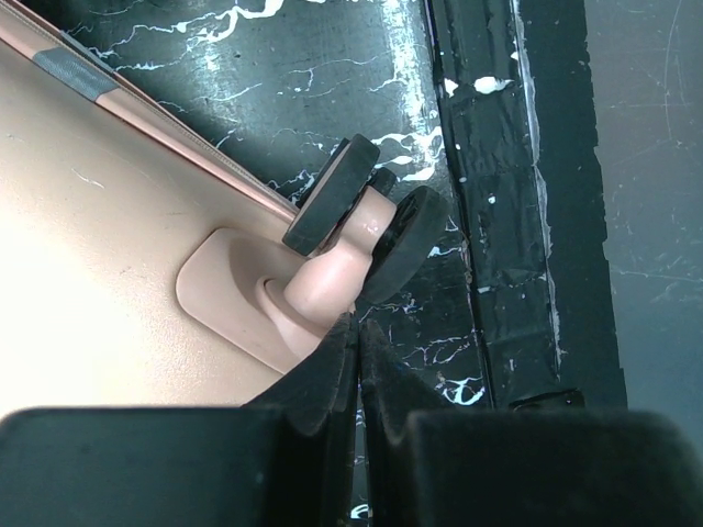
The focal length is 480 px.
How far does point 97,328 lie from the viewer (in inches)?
5.89

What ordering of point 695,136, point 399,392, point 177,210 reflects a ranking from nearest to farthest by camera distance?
point 399,392
point 177,210
point 695,136

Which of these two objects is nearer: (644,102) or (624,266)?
(644,102)

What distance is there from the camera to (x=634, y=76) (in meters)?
0.38

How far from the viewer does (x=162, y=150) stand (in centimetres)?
20.1

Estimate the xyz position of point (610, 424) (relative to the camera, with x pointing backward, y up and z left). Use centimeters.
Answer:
(-3.3, -1.1, -1.8)

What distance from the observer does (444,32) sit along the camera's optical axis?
0.36 metres

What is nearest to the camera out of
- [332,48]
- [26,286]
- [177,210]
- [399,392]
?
[399,392]

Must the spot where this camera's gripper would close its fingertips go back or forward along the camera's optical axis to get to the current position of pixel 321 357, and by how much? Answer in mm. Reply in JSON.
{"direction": "back", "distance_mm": 44}

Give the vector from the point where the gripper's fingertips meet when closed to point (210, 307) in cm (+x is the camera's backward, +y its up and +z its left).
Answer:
(-0.9, 0.4, 4.9)

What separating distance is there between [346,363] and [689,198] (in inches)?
16.69

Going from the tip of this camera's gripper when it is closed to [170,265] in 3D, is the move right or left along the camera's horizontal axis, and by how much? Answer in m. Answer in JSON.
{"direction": "left", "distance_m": 0.063}

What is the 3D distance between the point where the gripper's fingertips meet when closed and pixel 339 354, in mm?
42

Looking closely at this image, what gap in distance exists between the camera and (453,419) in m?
0.03

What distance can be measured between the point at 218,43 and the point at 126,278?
0.26 meters

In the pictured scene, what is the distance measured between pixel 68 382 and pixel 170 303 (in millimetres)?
38

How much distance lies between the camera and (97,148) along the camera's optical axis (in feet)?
0.58

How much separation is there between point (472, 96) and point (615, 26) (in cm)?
12.5

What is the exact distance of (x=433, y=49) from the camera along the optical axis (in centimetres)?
36.4

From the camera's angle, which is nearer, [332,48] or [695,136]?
[332,48]

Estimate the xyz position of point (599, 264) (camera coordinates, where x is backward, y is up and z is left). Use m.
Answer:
(-0.405, -0.001, -0.216)

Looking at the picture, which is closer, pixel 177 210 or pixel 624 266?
pixel 177 210

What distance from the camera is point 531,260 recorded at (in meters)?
0.40

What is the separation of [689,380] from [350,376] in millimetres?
473

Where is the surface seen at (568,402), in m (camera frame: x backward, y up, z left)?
(-0.437, -0.131, -0.204)

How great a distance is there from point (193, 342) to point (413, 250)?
83mm

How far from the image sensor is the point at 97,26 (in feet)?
1.14
